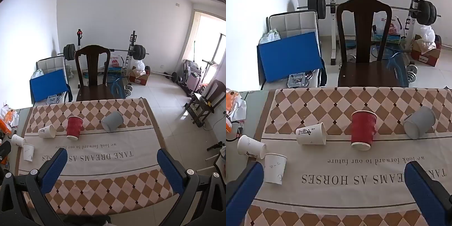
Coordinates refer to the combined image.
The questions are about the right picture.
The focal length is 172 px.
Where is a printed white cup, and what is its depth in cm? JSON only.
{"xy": [311, 134], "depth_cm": 54.1}
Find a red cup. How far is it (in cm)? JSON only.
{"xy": [363, 130], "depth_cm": 53.6}
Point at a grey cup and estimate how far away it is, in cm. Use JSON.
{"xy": [420, 122], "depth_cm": 52.4}
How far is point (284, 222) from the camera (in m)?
0.42
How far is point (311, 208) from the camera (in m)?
0.45
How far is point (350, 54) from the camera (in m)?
2.15
